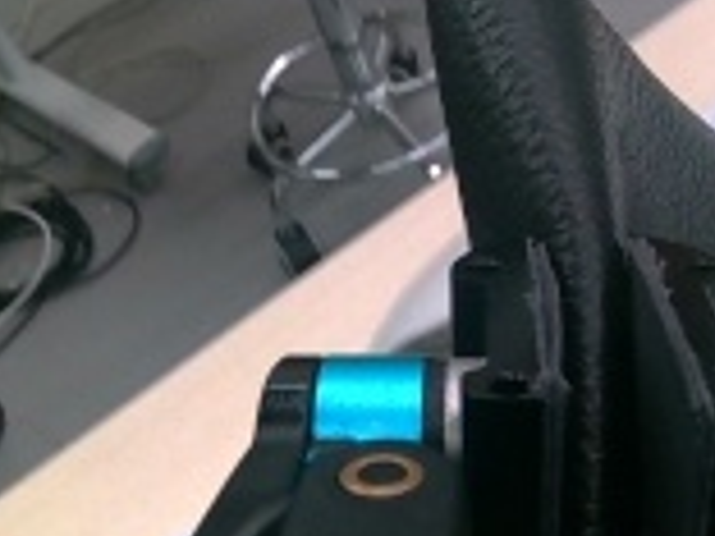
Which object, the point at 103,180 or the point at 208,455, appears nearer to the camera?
the point at 208,455

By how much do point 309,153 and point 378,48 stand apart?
16.6 cm

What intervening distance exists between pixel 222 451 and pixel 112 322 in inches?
40.94

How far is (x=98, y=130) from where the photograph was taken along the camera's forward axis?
152.6 centimetres

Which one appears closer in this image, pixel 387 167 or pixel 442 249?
pixel 442 249

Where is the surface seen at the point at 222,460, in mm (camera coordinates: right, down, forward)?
(-42, 62, 327)

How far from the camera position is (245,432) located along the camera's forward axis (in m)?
0.331

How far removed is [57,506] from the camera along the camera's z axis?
13.37 inches

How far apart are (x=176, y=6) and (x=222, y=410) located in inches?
62.55

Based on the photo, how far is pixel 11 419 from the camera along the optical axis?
1281mm

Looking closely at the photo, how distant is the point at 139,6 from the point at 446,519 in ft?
6.224

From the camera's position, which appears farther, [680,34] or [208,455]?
[680,34]

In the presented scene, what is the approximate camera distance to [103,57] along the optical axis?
1776mm

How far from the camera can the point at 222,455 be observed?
0.329m

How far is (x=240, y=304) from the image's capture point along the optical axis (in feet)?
4.199

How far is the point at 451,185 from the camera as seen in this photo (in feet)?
1.279

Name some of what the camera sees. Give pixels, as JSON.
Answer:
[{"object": "black leather wallet", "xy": [602, 226]}]

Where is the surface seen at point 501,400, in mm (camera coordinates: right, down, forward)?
(12, 11, 79)
